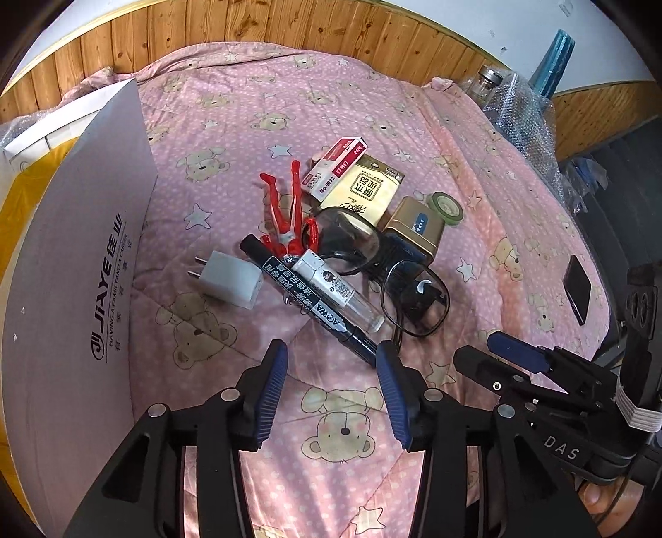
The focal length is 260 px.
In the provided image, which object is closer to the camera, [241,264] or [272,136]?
[241,264]

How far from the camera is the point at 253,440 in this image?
63 mm

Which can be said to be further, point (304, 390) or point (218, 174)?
point (218, 174)

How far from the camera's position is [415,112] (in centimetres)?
43.8

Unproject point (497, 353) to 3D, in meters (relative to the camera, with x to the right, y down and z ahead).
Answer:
(0.138, 0.060, 0.173)

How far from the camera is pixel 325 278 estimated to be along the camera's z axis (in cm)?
18.2

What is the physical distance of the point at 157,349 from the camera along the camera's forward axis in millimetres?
149

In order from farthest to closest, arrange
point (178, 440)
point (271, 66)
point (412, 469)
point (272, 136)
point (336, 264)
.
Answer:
point (271, 66), point (272, 136), point (336, 264), point (412, 469), point (178, 440)

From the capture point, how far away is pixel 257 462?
133mm

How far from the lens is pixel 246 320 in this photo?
17.8 cm

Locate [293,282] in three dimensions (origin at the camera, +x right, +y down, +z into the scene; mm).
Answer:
(-26, 1, 173)

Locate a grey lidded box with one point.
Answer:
(82,265)

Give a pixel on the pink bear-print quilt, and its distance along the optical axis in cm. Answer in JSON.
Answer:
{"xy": [256, 124], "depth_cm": 29.3}

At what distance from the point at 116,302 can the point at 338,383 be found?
0.571ft

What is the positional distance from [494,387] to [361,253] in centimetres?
14.1

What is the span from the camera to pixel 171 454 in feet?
0.166

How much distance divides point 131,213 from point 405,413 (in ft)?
0.775

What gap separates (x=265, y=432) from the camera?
0.074 m

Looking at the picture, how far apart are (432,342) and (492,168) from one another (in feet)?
1.402
